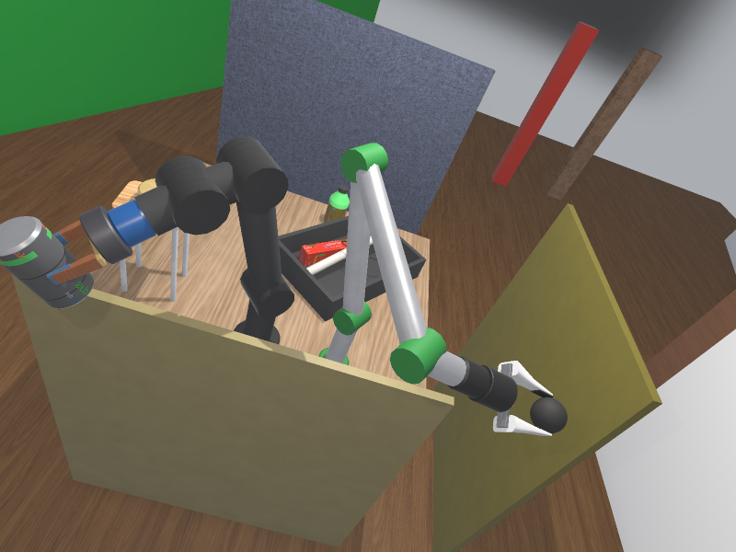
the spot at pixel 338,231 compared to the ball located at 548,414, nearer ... ball located at 548,414
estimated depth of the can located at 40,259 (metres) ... 0.6
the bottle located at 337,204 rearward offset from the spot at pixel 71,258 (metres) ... 0.8
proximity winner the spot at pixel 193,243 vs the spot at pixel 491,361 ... spot at pixel 193,243
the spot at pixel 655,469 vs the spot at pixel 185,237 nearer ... spot at pixel 185,237
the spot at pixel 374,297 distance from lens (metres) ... 1.3
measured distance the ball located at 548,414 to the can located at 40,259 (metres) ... 0.7
